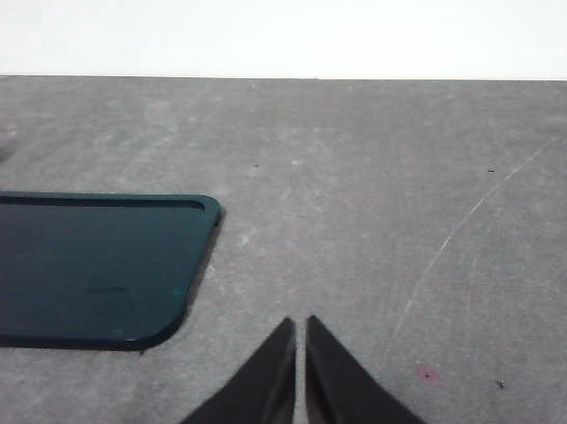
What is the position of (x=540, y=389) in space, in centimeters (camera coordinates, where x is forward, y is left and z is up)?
(23.3, -13.1, -9.1)

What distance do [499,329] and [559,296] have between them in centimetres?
5.4

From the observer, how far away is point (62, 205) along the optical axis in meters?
0.400

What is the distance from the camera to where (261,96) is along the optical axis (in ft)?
2.063

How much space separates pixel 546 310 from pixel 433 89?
1.401ft

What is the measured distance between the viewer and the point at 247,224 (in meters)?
0.372

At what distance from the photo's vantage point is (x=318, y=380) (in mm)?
94

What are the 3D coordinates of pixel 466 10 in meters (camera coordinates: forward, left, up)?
(0.618, -0.243, 0.267)

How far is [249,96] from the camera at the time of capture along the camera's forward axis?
630 mm

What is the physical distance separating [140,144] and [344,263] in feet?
0.949

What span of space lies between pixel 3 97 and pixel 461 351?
66.2 centimetres

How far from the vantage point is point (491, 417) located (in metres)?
0.221

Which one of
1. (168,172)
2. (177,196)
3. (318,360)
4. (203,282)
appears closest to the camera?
(318,360)

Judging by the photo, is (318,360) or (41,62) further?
(41,62)

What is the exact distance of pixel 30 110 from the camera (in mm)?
603

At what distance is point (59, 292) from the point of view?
1.002 feet

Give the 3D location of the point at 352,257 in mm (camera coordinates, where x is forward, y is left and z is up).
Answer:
(332, -49, -33)

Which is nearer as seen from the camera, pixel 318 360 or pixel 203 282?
pixel 318 360

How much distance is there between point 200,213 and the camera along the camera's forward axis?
1.250 feet

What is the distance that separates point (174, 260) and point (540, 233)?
10.73 inches

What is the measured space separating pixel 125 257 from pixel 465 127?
39.2 centimetres

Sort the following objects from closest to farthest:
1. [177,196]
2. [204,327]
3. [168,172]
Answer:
[204,327]
[177,196]
[168,172]

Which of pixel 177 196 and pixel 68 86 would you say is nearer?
pixel 177 196
